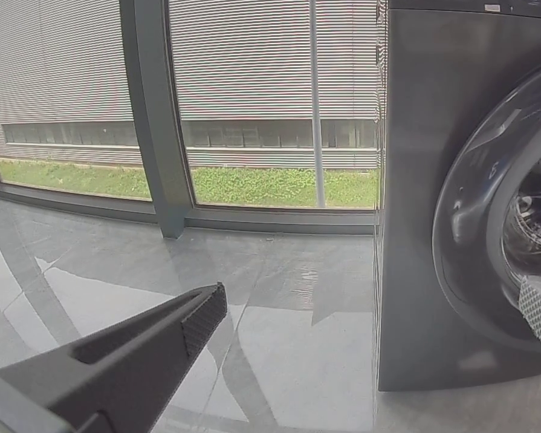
| camera-nearest of the point at <216, 23> and the machine at <465, 63> | machine at <465, 63> |
| closest to lens, the point at <153, 68> or the point at <390, 351> | point at <390, 351> |
| camera proximity the point at <277, 337> vs the point at <174, 61> | point at <277, 337> |
